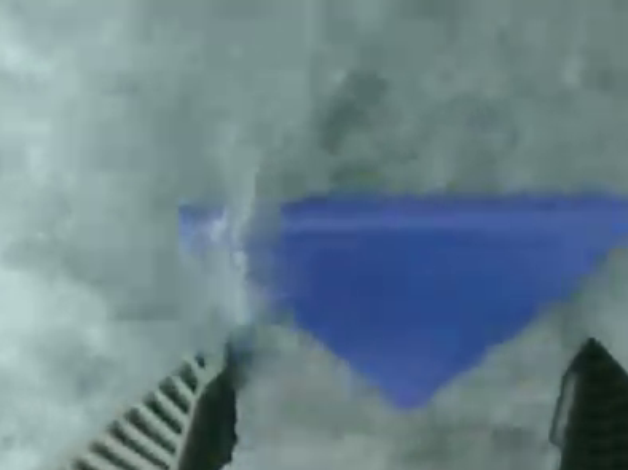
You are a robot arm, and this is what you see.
[INFO] range to the surface at (195, 58): 94 mm
[INFO] the surface at (47, 289) depth estimate: 107 mm
[INFO] straight-line distance the surface at (442, 384) to the surface at (600, 212): 37 mm
[INFO] depth of the surface at (228, 83): 96 mm
[INFO] point-to-point distance the surface at (228, 83)–the surface at (47, 289): 42 mm
[INFO] real distance the surface at (145, 426) to the surface at (59, 239): 30 mm
